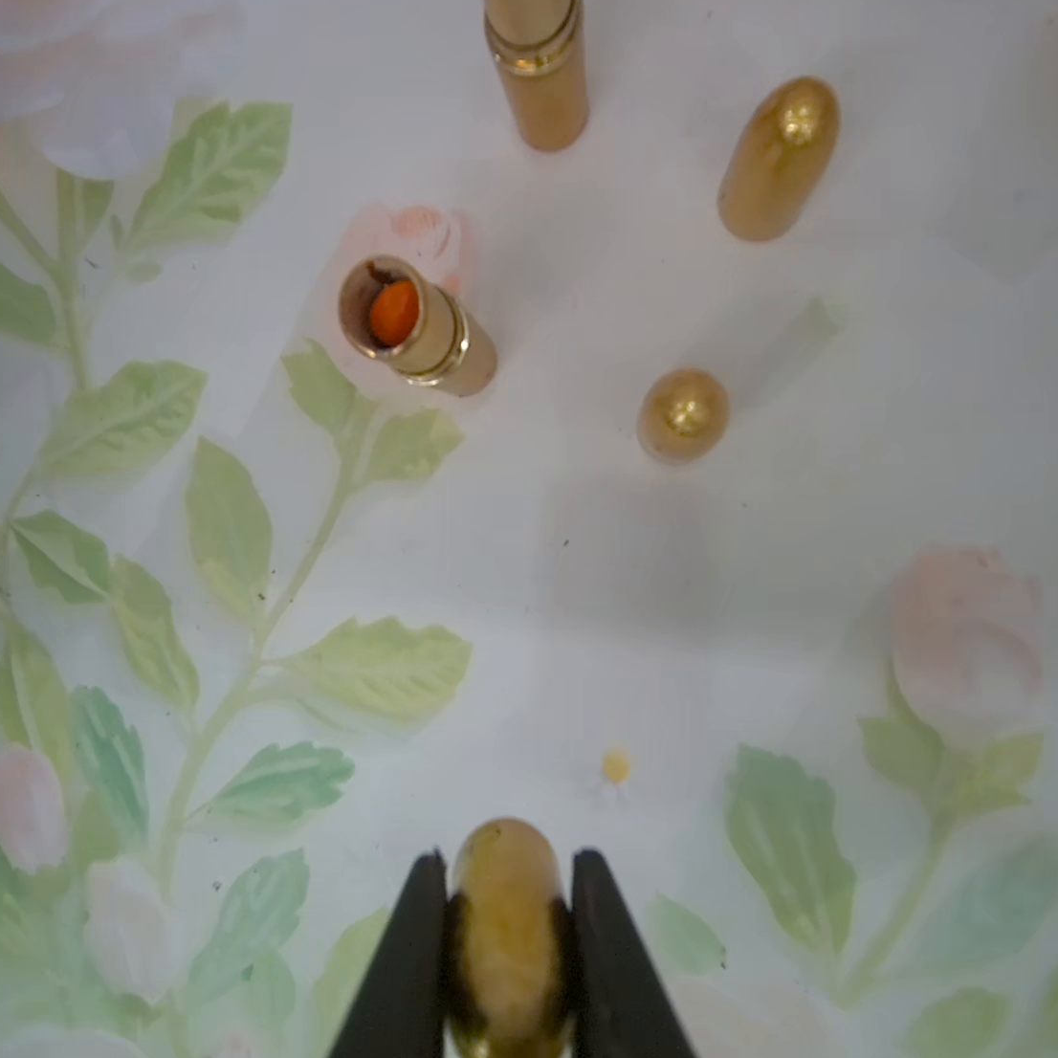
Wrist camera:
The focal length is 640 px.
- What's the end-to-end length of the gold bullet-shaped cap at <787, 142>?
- Approximately 4cm
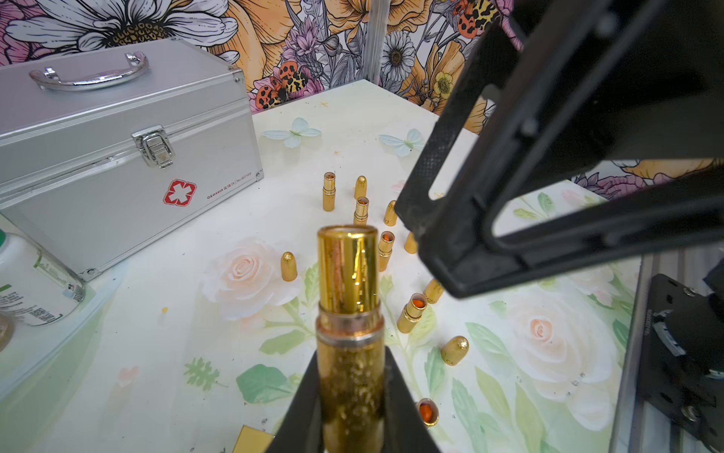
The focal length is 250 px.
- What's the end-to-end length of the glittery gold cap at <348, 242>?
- Approximately 2cm
